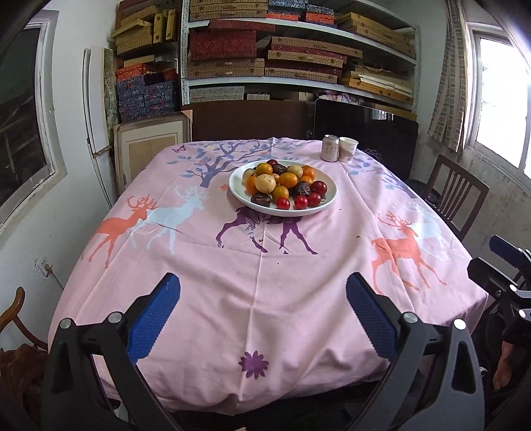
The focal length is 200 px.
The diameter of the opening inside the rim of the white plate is 24 centimetres.
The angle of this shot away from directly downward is 55 deg.
